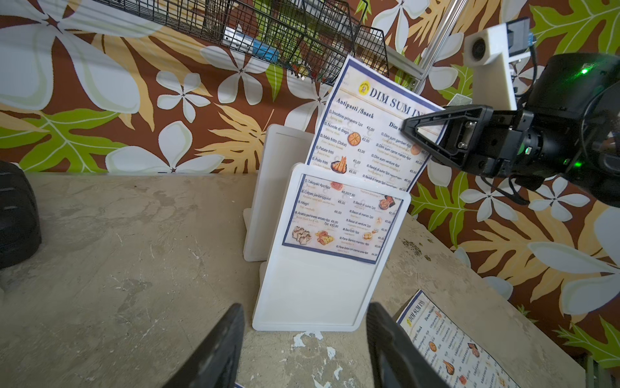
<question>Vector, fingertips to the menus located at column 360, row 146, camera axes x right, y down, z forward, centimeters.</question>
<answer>6.0, -10.0, 15.7</answer>
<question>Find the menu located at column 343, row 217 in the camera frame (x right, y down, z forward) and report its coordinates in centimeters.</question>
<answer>4.4, 3.0, 27.2</answer>
